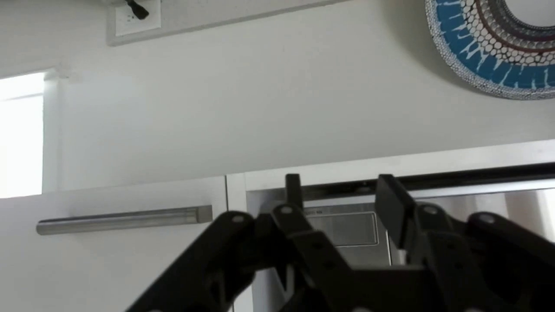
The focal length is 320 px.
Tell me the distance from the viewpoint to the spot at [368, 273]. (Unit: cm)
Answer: Seen from the camera, the spot at [368, 273] lies at a depth of 9.1 cm.
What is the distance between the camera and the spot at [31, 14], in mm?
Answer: In camera coordinates, the spot at [31, 14] has a depth of 970 mm.
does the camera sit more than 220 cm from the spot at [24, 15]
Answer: No.
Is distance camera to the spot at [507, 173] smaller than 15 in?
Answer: Yes.
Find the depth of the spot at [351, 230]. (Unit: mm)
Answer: From the viewpoint of this photo, the spot at [351, 230] is 297 mm away.
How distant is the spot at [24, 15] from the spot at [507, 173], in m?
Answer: The 3D distance between the spot at [507, 173] and the spot at [24, 15] comes to 1.286 m.
